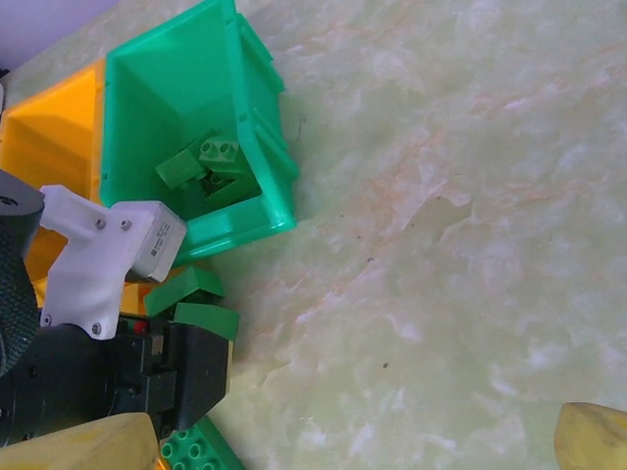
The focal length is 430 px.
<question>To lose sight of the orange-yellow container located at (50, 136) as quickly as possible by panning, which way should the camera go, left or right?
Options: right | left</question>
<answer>right</answer>
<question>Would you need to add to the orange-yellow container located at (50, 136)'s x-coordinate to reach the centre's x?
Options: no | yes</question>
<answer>yes</answer>
